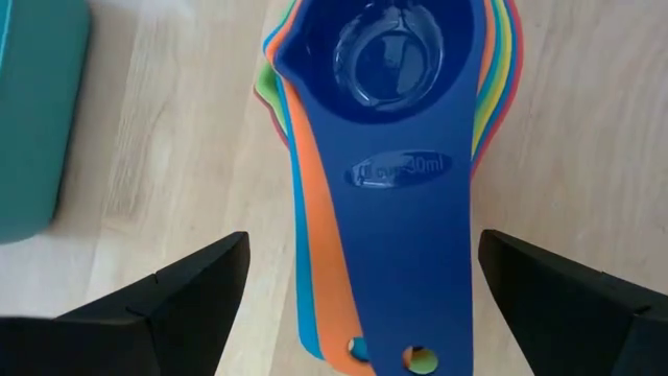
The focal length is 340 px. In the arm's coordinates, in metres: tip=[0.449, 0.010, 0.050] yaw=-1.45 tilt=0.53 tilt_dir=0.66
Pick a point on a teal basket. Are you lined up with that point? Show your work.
Teal basket: pixel (45, 25)
Going straight down, the gripper lands at: (367, 250)
Gap right in the picture ≈ -0.195 m
Gap up in the picture ≈ 0.125 m
Picture right, in the arm's axes = (cos(yaw), sin(yaw)) = (cos(-1.45), sin(-1.45)) = (0.121, -0.993)
Picture up, in the arm's axes = (-sin(yaw), cos(yaw)) = (0.993, 0.121)
Move = gap right × picture right + gap up × picture up = -0.195 × (0.121, -0.993) + 0.125 × (0.993, 0.121) = (0.101, 0.209) m
Goal = tip + move = (0.449, 0.010) + (0.101, 0.209) = (0.550, 0.219) m
Distance to move = √(0.101² + 0.209²) = 0.232 m
Lined up (within 0.02 m)? 0.232 ≥ 0.02, so no
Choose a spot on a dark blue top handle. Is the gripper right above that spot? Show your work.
Dark blue top handle: pixel (370, 108)
Going straight down, the gripper lands at: (367, 250)
Gap right in the picture ≈ 0.006 m
Gap up in the picture ≈ 0.041 m
Picture right, in the arm's axes = (cos(yaw), sin(yaw)) = (cos(-1.45), sin(-1.45)) = (0.121, -0.993)
Picture up, in the arm's axes = (-sin(yaw), cos(yaw)) = (0.993, 0.121)
Move = gap right × picture right + gap up × picture up = 0.006 × (0.121, -0.993) + 0.041 × (0.993, 0.121) = (0.041, -0.001) m
Goal = tip + move = (0.449, 0.010) + (0.041, -0.001) = (0.490, 0.009) m
Distance to move = √(0.041² + (-0.001)²) = 0.041 m
Lined up (within 0.02 m)? 0.041 ≥ 0.02, so no
